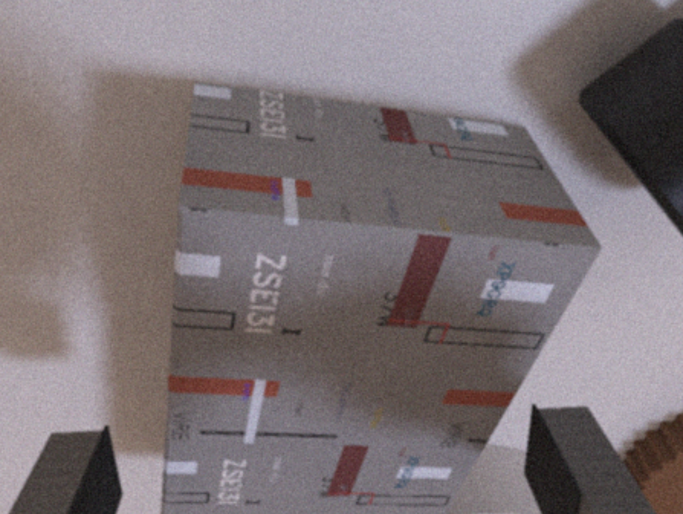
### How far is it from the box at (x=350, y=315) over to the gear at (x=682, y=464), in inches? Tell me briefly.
About 6.2 inches.

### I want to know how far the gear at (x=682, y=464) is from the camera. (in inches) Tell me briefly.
Somewhere near 8.3 inches.

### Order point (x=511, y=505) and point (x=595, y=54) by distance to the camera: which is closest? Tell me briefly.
Going with point (x=595, y=54).

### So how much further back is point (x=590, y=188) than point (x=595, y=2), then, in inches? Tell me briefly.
It's 1.1 inches deeper.

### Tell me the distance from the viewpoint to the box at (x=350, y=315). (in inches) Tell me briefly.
It's about 4.3 inches away.

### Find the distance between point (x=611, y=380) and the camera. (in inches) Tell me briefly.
Its depth is about 7.7 inches.

